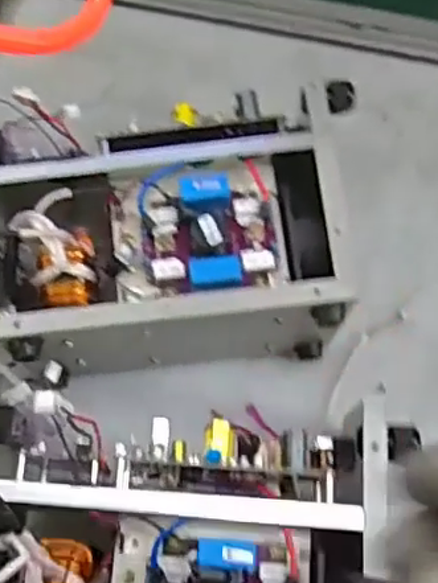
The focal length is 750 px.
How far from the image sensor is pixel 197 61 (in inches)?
30.18

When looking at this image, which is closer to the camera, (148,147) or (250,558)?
(250,558)

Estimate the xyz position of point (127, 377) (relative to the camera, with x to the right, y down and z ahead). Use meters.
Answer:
(-0.081, 0.076, 0.651)

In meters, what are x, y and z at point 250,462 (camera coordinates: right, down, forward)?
(0.021, 0.114, 0.498)

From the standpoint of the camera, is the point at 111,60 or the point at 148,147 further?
the point at 111,60

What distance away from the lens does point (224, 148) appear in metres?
0.573

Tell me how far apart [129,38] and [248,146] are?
10.73 inches

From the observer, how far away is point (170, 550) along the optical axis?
0.479 m

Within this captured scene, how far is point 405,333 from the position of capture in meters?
0.674

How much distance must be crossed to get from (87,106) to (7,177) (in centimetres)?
20.5

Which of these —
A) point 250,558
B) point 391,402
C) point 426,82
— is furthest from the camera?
point 426,82

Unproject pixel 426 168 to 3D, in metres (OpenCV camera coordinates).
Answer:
(0.193, -0.115, 0.715)

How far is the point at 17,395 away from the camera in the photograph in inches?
20.67

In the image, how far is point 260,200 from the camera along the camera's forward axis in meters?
0.576

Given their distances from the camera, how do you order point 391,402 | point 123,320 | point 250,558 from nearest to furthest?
point 250,558
point 123,320
point 391,402

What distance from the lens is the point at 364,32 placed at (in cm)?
79.3

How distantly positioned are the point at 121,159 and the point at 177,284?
105 mm

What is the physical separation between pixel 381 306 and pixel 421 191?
0.117 meters

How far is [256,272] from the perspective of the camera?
1.844 ft

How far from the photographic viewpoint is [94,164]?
56.6 centimetres

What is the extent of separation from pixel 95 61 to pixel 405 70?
30.7cm

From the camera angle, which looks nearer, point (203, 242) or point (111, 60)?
point (203, 242)

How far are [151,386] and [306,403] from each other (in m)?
0.135
